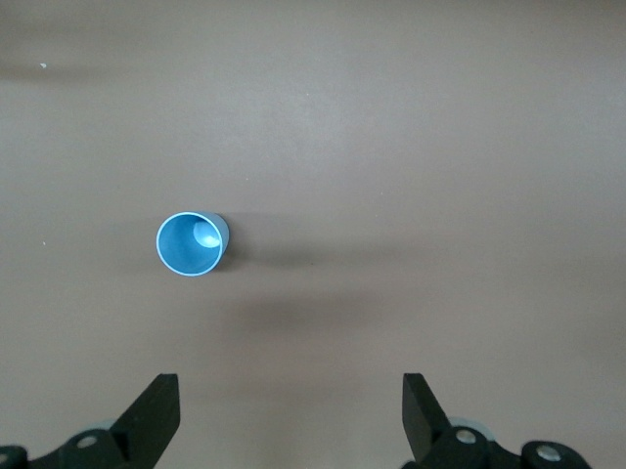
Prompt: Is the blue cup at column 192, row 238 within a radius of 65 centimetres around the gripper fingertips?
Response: yes

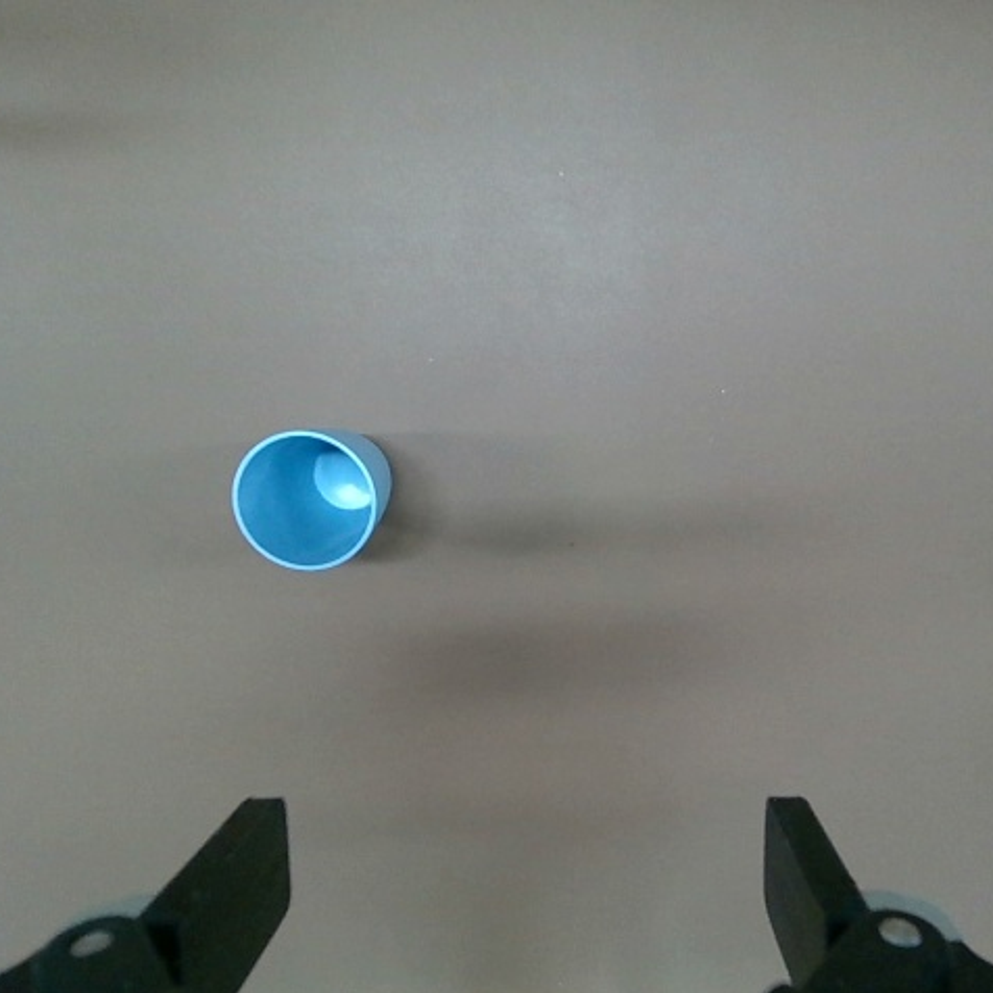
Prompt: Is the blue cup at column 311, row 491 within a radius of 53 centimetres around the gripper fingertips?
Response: yes

